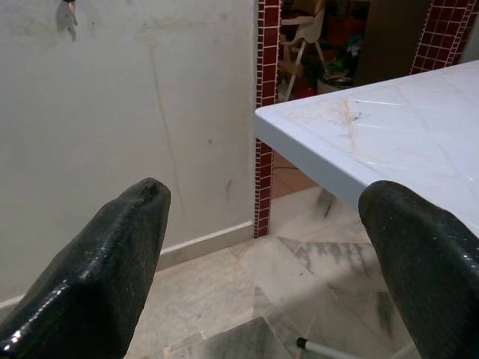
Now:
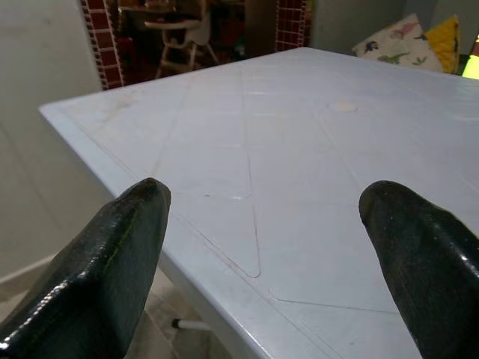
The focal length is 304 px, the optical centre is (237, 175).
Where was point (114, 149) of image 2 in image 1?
[402, 179]
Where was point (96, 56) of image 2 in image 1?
[259, 54]
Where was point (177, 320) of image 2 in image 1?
[304, 340]
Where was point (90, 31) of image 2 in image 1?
[259, 28]
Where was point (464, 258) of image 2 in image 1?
on the gripper
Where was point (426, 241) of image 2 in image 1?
on the gripper
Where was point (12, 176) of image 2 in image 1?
[161, 166]
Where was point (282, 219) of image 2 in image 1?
out of view
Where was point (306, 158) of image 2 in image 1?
out of view
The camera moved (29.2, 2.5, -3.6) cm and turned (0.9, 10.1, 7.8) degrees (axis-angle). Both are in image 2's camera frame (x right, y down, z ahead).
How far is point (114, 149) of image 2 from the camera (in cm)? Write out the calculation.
In image 1: (402, 179)
Lens distortion: small
With the camera's turn undone = (402, 179) rotated by (-0.9, -10.1, -7.8) degrees = (338, 166)
Parallax in x = 338 - 114 = 224 px
Pixels from centre = 338 - 237 = 101 px
Depth = (focal length · move right - pixels from centre · move ahead) / parallax = (304 · 29.2 - 101 · (-3.6)) / 224 = (8876.8 - (-363.6)) / 224 = 9240.4 / 224 = 41.3 cm
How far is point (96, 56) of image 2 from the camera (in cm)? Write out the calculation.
In image 1: (259, 54)
Lens distortion: small
With the camera's turn undone = (259, 54) rotated by (-0.9, -10.1, -7.8) degrees = (189, 60)
Parallax in x = 189 - 96 = 93 px
Pixels from centre = 189 - 237 = -48 px
Depth = (focal length · move right - pixels from centre · move ahead) / parallax = (304 · 29.2 - (-48) · (-3.6)) / 93 = (8876.8 - 172.8) / 93 = 8704 / 93 = 93.6 cm
